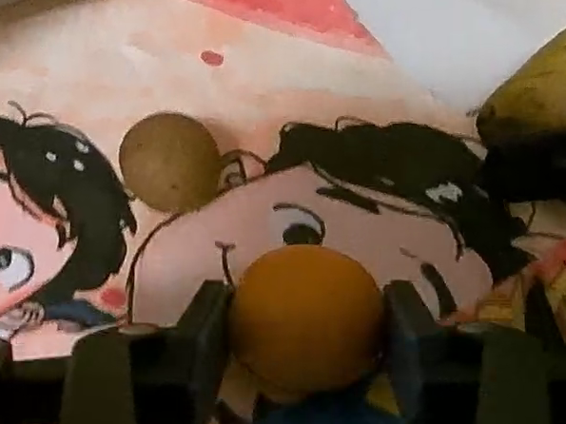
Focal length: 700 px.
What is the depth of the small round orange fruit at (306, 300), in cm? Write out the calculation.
Actual size ≈ 3.3 cm
Edge pixels: (306, 245), (306, 395)
Size in pixels = 395 - 245 = 150 px
Depth = focal length · actual size / size in pixels = 700 · 3.3 / 150 = 15.4 cm
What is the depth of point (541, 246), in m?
0.194
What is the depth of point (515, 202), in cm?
20.5
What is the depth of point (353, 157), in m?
0.216
